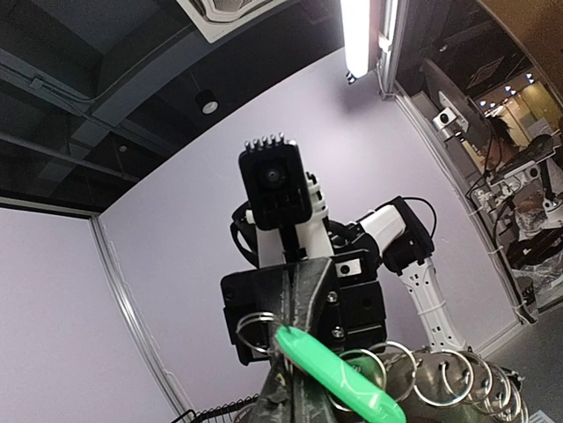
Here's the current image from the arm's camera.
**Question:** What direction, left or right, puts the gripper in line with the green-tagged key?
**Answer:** right

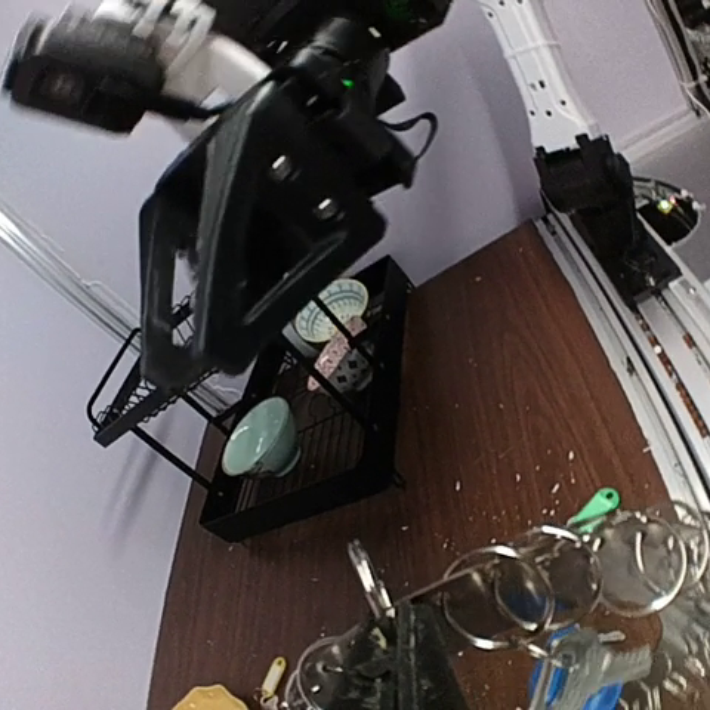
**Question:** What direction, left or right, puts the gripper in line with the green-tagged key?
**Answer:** right

